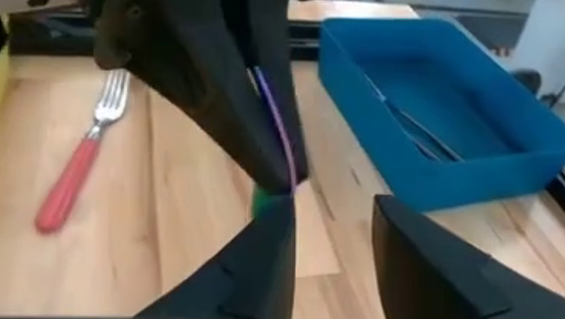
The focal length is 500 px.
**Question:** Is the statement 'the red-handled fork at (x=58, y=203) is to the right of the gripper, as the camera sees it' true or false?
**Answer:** false

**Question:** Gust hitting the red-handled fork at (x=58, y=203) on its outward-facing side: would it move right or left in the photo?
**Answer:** right

